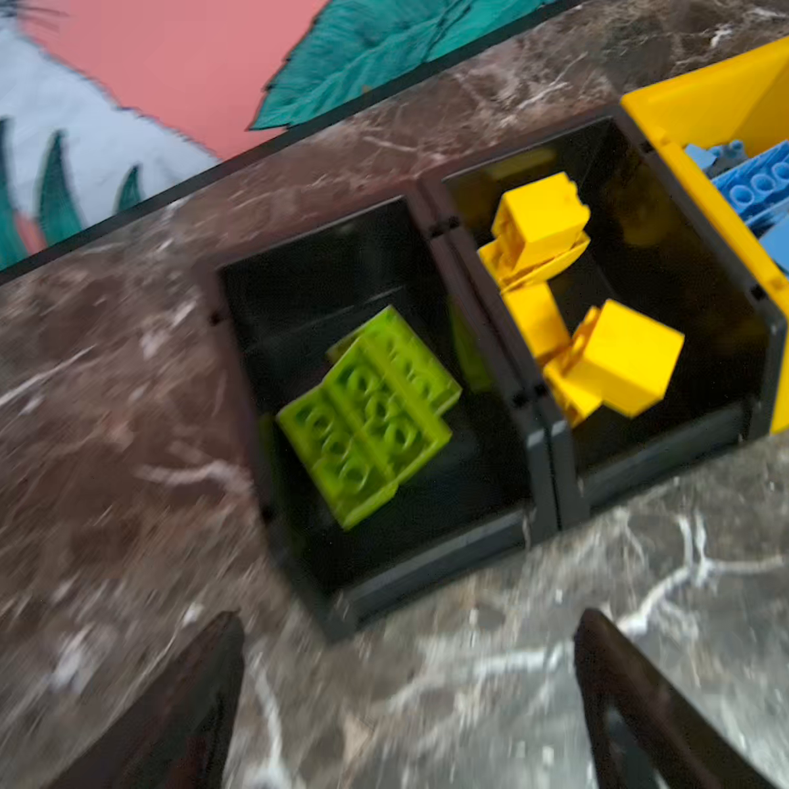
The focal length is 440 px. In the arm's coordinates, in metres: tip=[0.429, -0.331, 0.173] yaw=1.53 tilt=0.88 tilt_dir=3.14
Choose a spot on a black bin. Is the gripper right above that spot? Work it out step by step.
Black bin: pixel (292, 288)
Going straight down, the gripper lands at: (411, 609)
Offset right in the picture: about -0.064 m
Offset up in the picture: about 0.154 m
Picture right, in the arm's axes = (cos(yaw), sin(yaw)) = (cos(1.53), sin(1.53)) = (0.041, 0.999)
Picture up, in the arm's axes = (-sin(yaw), cos(yaw)) = (-0.999, 0.041)
Move = offset right * picture right + offset up * picture up = -0.064 * (0.041, 0.999) + 0.154 * (-0.999, 0.041) = (-0.156, -0.058) m
New position = tip + move = (0.429, -0.331) + (-0.156, -0.058) = (0.273, -0.389) m
Distance to move = sqrt((-0.156)^2 + (-0.058)^2) = 0.166 m
Lined up (within 0.02 m)? 0.166 >= 0.02, so no
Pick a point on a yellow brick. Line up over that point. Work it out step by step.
Yellow brick: pixel (621, 359)
Going straight down, the gripper lands at: (411, 609)
Offset right in the picture: about 0.100 m
Offset up in the picture: about 0.099 m
Picture right, in the arm's axes = (cos(yaw), sin(yaw)) = (cos(1.53), sin(1.53)) = (0.041, 0.999)
Picture up, in the arm's axes = (-sin(yaw), cos(yaw)) = (-0.999, 0.041)
Move = offset right * picture right + offset up * picture up = 0.100 * (0.041, 0.999) + 0.099 * (-0.999, 0.041) = (-0.095, 0.104) m
New position = tip + move = (0.429, -0.331) + (-0.095, 0.104) = (0.334, -0.227) m
Distance to move = sqrt((-0.095)^2 + 0.104^2) = 0.141 m
Lined up before moving (within 0.02 m)? 0.141 >= 0.02, so no
